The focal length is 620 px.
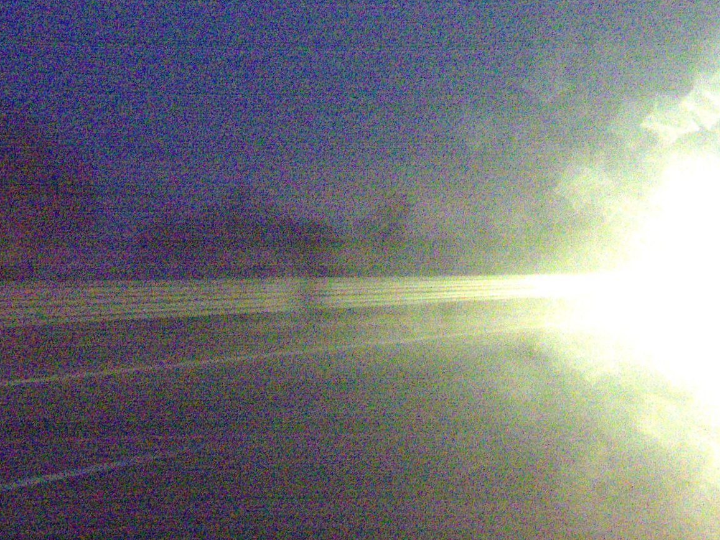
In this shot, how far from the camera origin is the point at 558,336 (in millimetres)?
12238

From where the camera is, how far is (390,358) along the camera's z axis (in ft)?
31.4

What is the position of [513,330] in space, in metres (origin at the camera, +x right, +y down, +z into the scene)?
(3.34, 1.27, 13.47)

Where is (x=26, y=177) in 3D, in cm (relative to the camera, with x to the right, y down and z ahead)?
(-2810, -750, 5165)

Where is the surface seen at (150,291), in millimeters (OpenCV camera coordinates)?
(-4075, 400, 11999)

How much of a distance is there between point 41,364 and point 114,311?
9.80 ft

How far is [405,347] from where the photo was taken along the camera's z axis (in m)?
10.9

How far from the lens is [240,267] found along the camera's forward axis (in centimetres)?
1730

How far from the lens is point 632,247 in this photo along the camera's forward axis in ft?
102

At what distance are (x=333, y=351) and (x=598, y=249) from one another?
24.0m

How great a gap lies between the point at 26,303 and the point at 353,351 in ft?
18.7

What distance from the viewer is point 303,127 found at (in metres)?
1.80

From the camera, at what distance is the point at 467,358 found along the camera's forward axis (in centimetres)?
972

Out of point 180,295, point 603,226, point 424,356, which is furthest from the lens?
point 603,226

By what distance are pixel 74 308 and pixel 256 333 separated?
3.61 metres

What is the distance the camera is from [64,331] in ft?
38.3

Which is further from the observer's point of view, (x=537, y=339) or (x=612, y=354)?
(x=537, y=339)

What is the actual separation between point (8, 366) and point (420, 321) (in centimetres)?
948

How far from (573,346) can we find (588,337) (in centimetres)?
130

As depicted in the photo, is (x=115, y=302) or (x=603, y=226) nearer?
(x=115, y=302)

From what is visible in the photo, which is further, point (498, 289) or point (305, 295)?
point (498, 289)

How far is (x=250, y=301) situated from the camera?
1347 centimetres

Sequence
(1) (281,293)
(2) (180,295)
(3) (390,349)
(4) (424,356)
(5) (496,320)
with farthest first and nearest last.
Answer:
(5) (496,320), (1) (281,293), (2) (180,295), (3) (390,349), (4) (424,356)
